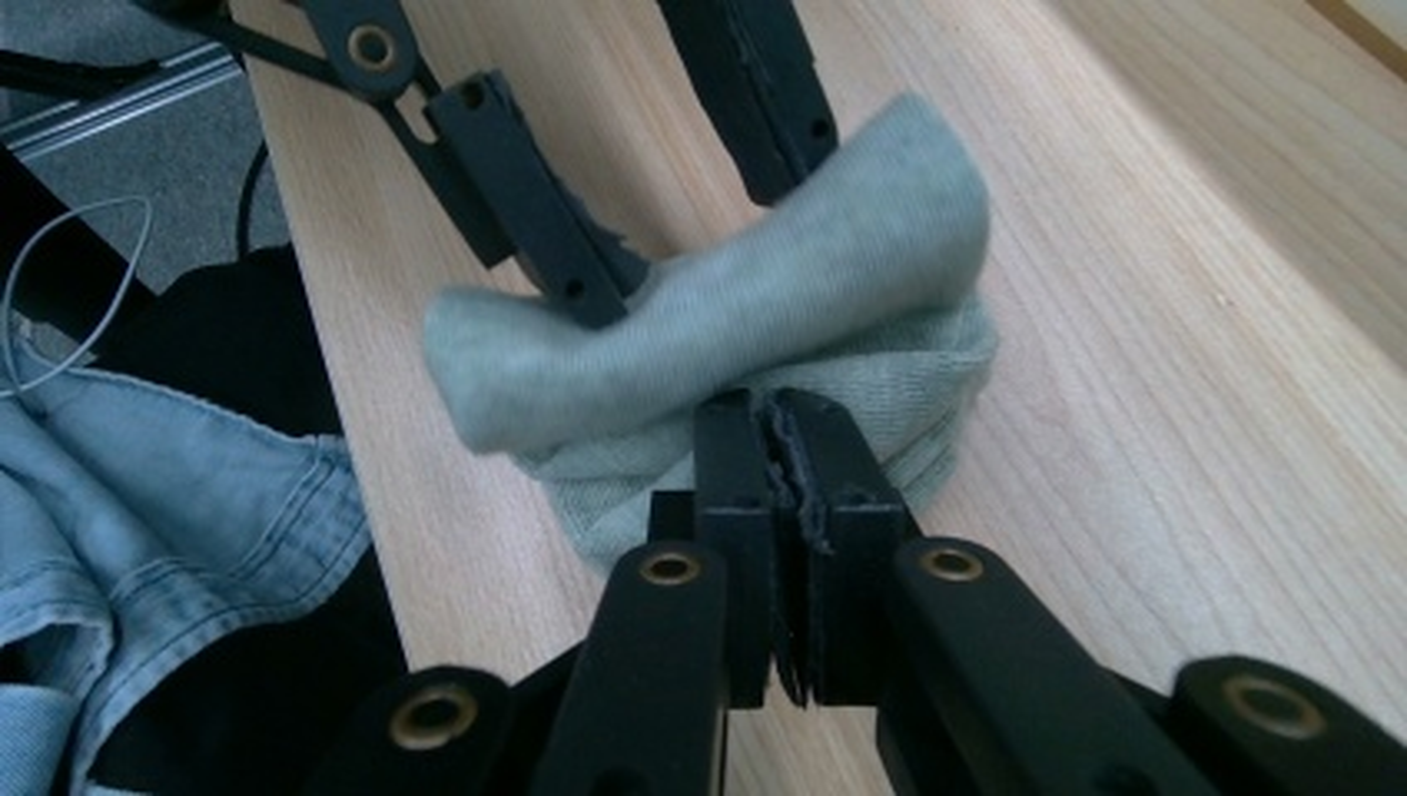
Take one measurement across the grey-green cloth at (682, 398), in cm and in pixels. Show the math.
Real size ≈ 6.8 cm
Edges: (523, 467), (977, 273)
Size in pixels = √((977 - 523)² + (467 - 273)²) = 494 px
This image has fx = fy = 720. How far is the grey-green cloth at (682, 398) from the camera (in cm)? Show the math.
Depth = focal length × real size / size in pixels = 720 × 6.8 / 494 = 9.9 cm
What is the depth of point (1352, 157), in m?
0.139
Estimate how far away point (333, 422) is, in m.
0.254
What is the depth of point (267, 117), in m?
0.181
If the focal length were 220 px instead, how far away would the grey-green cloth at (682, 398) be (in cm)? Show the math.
Depth = focal length × real size / size in pixels = 220 × 6.8 / 494 = 3.0 cm
